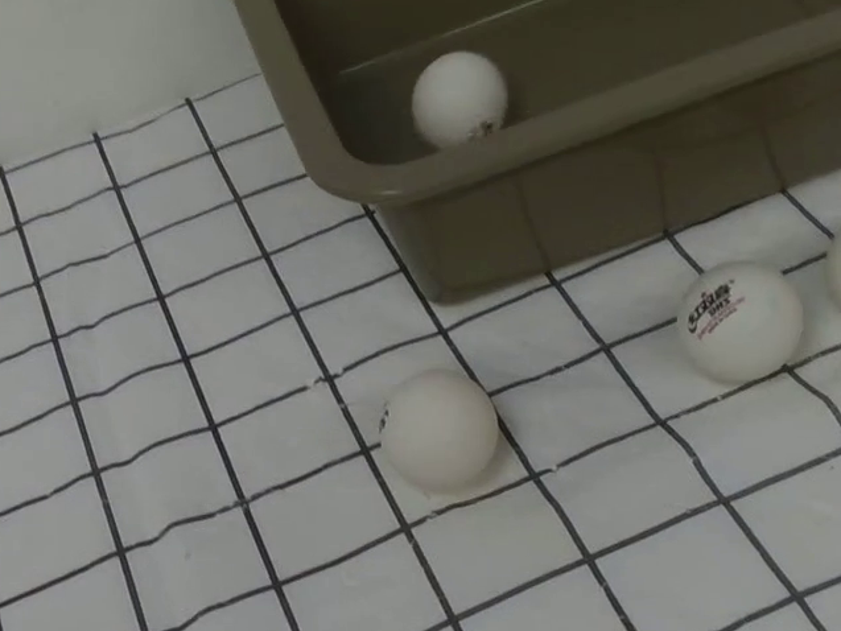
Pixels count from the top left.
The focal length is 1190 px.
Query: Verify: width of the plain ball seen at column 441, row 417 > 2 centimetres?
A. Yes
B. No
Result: A
